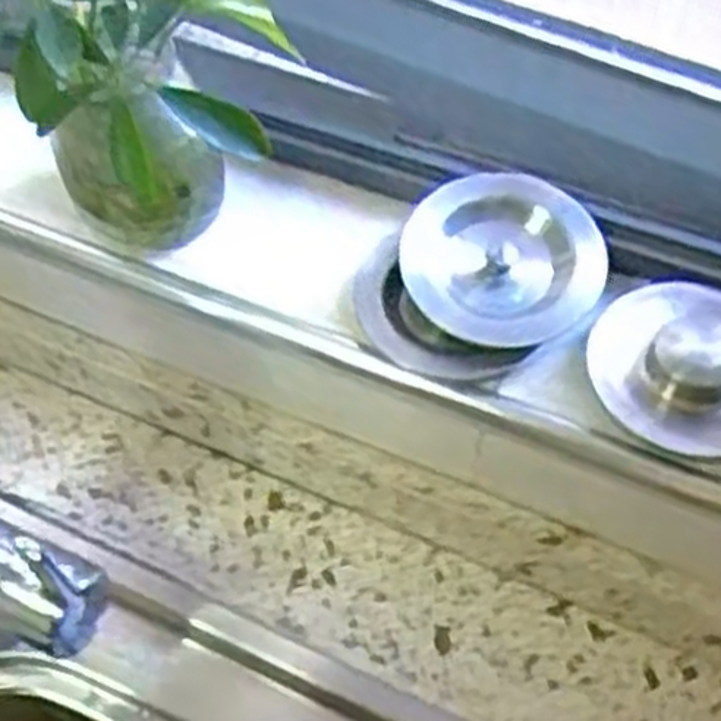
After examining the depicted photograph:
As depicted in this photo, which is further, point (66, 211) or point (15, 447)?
point (15, 447)

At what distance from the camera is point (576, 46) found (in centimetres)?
53.8

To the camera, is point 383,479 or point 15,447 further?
point 15,447

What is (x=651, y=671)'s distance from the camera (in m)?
0.526

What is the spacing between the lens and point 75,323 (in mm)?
576

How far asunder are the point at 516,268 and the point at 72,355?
24.3cm

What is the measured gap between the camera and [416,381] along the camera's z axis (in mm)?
496

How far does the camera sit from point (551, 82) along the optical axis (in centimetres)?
54.6

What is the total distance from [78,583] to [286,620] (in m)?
0.112

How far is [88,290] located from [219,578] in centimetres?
15.7

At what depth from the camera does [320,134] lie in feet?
1.797

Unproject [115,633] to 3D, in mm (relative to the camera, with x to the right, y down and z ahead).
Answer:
(-119, 132, 533)

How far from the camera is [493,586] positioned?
55.1cm

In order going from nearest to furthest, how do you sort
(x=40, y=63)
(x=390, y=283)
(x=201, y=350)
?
1. (x=40, y=63)
2. (x=390, y=283)
3. (x=201, y=350)

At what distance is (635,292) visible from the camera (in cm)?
49.5

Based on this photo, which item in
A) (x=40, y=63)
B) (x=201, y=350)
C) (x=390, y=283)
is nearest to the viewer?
(x=40, y=63)

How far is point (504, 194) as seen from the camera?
500mm

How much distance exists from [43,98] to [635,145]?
27.5 cm

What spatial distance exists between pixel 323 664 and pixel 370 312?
16.9 centimetres

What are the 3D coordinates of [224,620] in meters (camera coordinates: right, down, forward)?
(-0.066, 0.127, 0.542)

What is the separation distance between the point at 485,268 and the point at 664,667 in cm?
20.1

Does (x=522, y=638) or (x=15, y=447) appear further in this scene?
(x=15, y=447)

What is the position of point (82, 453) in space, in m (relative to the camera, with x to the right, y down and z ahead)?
(-0.148, 0.050, 0.585)
